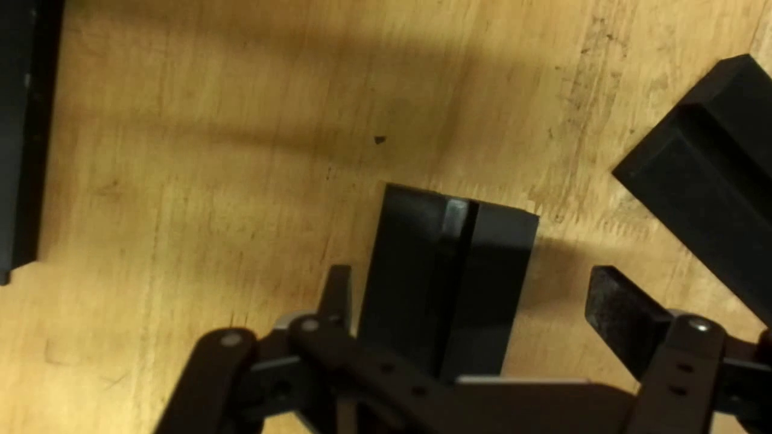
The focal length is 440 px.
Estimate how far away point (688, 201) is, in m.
0.183
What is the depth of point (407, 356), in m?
0.188
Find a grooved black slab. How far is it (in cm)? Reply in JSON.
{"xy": [454, 243], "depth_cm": 18.4}
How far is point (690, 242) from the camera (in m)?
0.191
